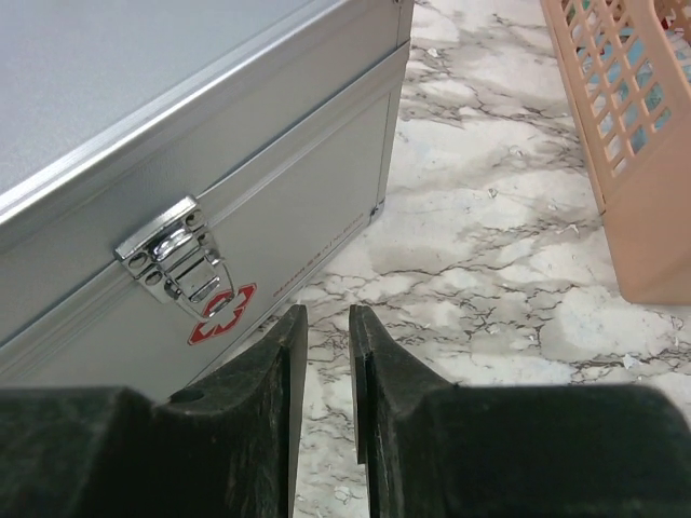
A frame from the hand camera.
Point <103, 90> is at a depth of 4.5 inches.
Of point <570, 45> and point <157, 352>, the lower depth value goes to point <157, 352>.
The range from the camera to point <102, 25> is 5.0 inches.
